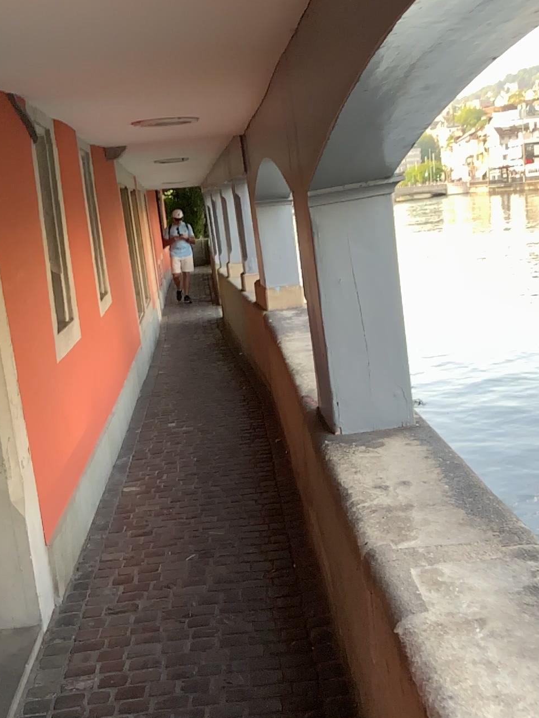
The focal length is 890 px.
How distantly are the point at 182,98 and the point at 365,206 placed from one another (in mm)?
1355

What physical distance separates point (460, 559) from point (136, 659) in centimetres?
142

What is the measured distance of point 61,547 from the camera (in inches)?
156

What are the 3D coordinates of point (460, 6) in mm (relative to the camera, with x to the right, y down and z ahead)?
(283, -521, 1339)

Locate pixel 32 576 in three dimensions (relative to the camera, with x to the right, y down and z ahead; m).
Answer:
(-0.88, 0.80, 3.26)

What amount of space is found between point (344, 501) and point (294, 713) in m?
0.64

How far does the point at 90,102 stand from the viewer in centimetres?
409

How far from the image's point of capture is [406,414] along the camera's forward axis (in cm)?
316

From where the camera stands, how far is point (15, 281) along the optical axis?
346cm

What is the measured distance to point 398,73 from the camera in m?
1.80

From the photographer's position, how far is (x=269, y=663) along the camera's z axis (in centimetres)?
285

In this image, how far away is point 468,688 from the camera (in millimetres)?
1474

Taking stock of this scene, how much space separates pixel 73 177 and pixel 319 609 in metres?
2.78

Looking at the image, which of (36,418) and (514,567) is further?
(36,418)

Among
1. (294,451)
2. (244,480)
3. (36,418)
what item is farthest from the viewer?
(244,480)

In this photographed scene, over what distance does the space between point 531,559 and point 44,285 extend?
2605 millimetres

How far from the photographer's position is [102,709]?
2.66 metres

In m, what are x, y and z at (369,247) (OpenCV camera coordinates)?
(0.34, -0.38, 3.06)

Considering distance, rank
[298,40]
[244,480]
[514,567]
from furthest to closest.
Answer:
1. [244,480]
2. [298,40]
3. [514,567]

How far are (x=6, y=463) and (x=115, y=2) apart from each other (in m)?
1.69

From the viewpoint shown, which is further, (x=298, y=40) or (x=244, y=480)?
(x=244, y=480)

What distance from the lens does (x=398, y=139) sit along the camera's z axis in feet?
8.15
